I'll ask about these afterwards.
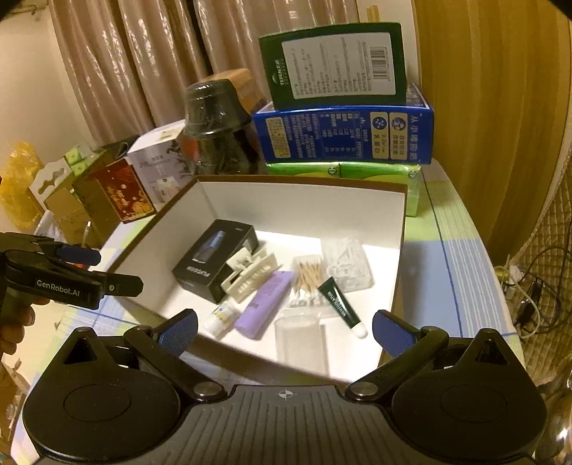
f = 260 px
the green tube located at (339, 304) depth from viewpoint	31.6 cm
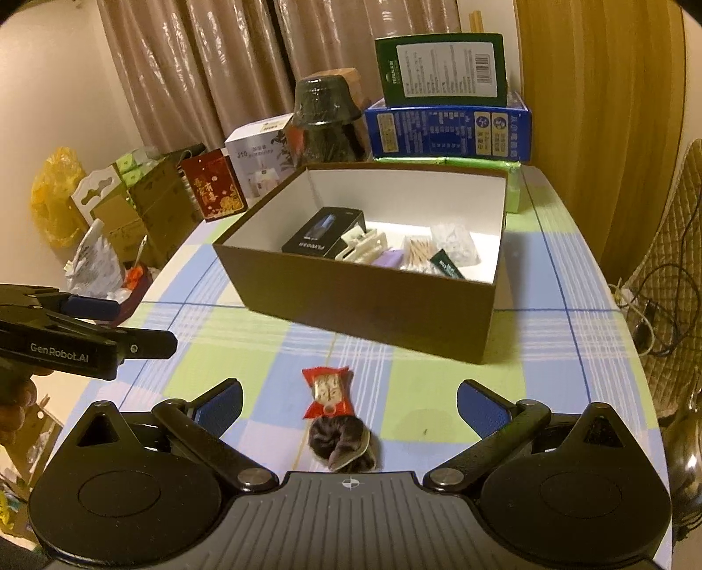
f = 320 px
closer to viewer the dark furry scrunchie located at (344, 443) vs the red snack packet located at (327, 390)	the dark furry scrunchie
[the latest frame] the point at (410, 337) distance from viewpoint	35.6 cm
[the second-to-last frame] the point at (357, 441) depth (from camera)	4.0 cm
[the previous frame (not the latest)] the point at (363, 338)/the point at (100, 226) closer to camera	the point at (363, 338)
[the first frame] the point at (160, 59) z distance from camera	111.1 cm
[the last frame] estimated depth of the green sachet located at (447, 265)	42.0 cm
